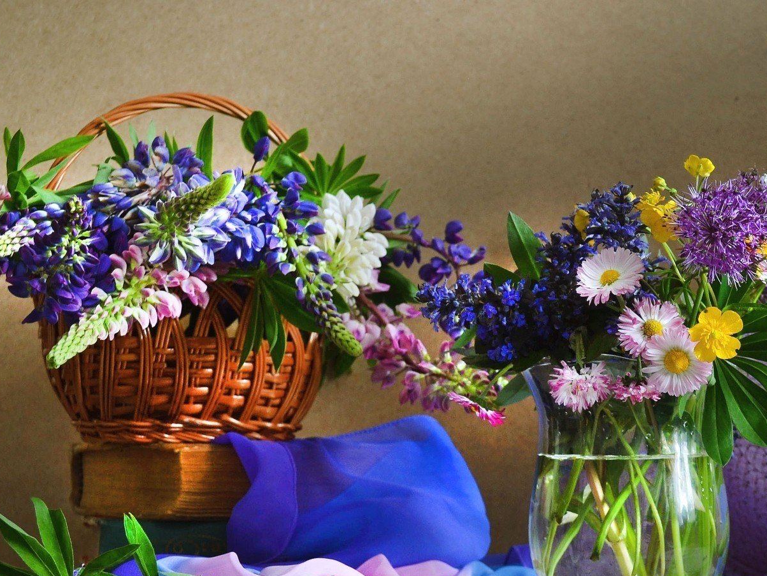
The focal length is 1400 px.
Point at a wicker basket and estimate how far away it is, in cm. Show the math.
Position in the image: (186, 356)
Endpoints: (160, 96), (194, 441)
Size in the image = √((194 - 160)² + (441 - 96)²) = 347 px
Physical size ≈ 23.5 cm
Distance from the camera = focal length · physical size / size in the image = 1400 · 23.5 / 347 = 94.8 cm
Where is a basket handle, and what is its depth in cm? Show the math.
Position in the image: (157, 106)
Endpoints: (52, 164), (272, 123)
Size in the image = √((272 - 52)² + (164 - 123)²) = 224 px
Physical size ≈ 15.8 cm
Distance from the camera = focal length · physical size / size in the image = 1400 · 15.8 / 224 = 98.8 cm
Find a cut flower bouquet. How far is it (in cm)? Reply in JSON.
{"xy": [200, 256], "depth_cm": 89.0}
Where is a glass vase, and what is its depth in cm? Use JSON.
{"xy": [623, 516], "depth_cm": 80.7}
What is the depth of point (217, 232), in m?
0.90
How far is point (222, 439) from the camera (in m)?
0.95
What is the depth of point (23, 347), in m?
1.17
